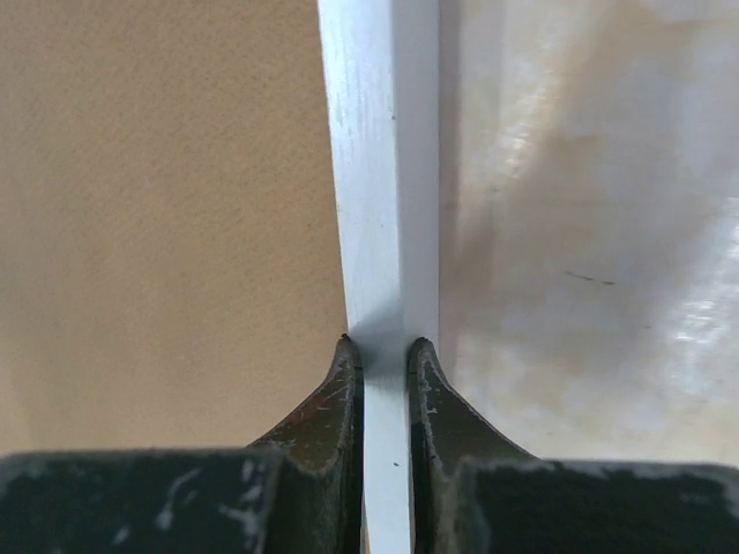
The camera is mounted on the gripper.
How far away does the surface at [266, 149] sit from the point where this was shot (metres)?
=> About 0.162 m
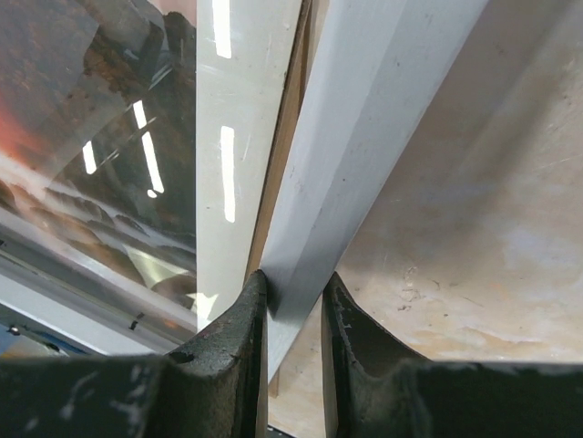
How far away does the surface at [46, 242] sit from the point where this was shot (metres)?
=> About 0.257 m
